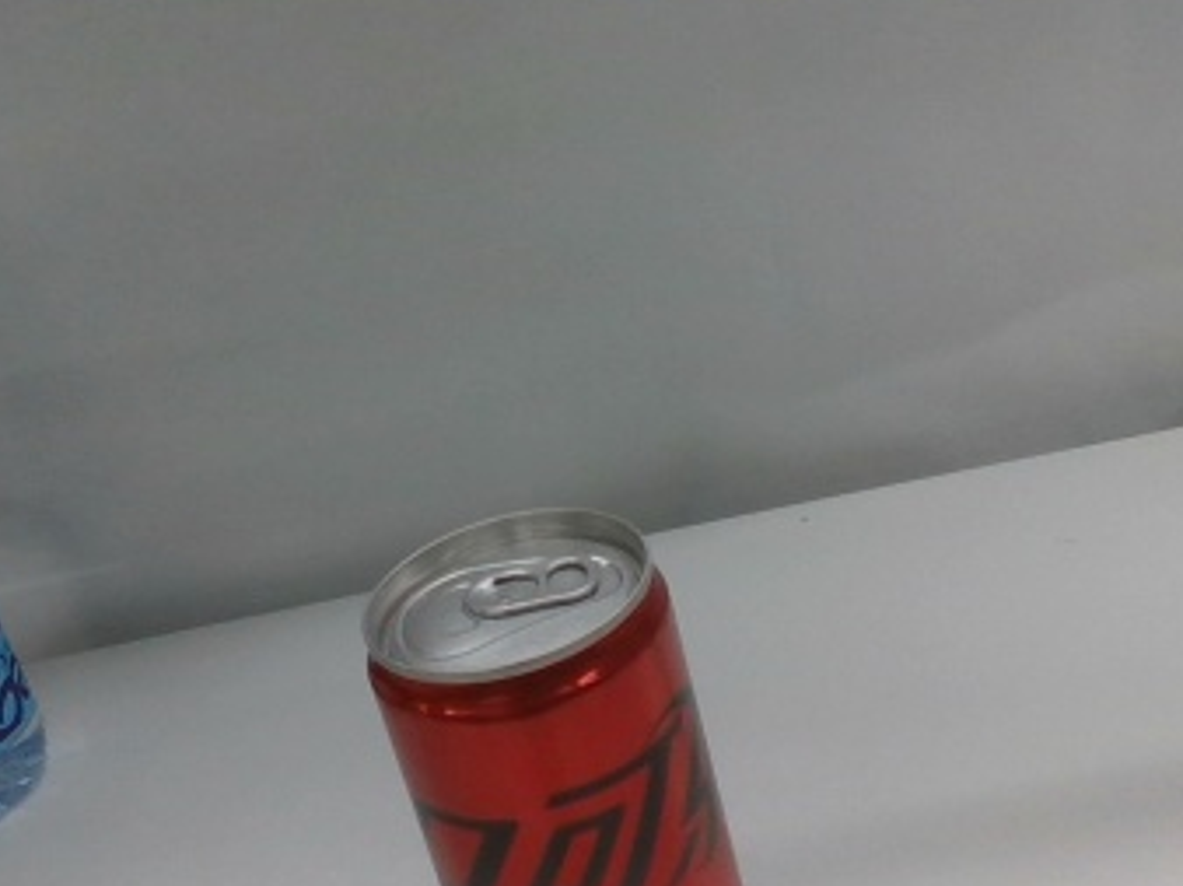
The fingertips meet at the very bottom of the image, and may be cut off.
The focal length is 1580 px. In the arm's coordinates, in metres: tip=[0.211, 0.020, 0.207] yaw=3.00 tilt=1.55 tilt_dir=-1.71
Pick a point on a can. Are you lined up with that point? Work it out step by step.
Can: at (526, 660)
Spot straight below the gripper: below the image
Gap right in the image ≈ -0.020 m
Gap up in the image ≈ 0.127 m
Image right, in the arm's axes = (cos(yaw), sin(yaw)) = (cos(3.00), sin(3.00)) = (-0.990, 0.141)
Image up, in the arm's axes = (-sin(yaw), cos(yaw)) = (-0.141, -0.990)
Move = gap right × image right + gap up × image up = -0.020 × (-0.990, 0.141) + 0.127 × (-0.141, -0.990) = (0.002, -0.129) m
Goal = tip + move = (0.211, 0.020) + (0.002, -0.129) = (0.213, -0.109) m
Distance to move = √(0.002² + (-0.129)²) = 0.129 m
Lined up (within 0.02 m)? 0.129 ≥ 0.02, so no
